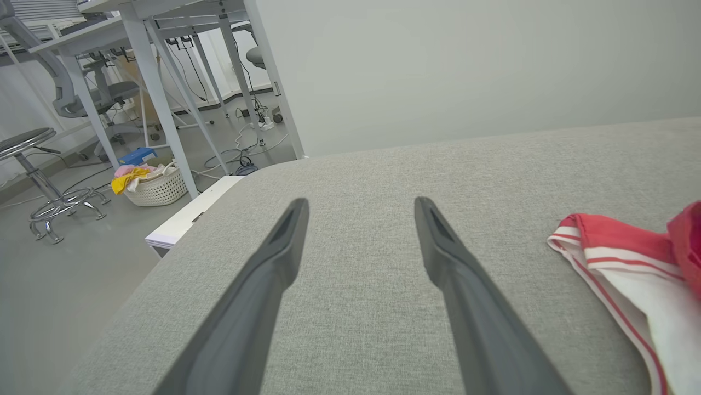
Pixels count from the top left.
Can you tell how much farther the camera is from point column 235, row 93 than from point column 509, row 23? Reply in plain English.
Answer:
Along the optical axis, point column 235, row 93 lies beyond point column 509, row 23 by 252.5 centimeters.
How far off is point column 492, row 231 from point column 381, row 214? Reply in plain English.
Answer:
As the crow flies, point column 381, row 214 to point column 492, row 231 is 11.2 centimeters.
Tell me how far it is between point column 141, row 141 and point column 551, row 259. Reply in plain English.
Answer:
Measured in 3D, the distance from point column 141, row 141 to point column 551, row 259 is 302.4 centimeters.
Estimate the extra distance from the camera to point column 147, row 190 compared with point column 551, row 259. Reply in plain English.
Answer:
The range offset of point column 147, row 190 beyond point column 551, row 259 is 100.2 centimeters.
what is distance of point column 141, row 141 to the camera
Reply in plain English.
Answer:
The depth at point column 141, row 141 is 237.3 centimeters.
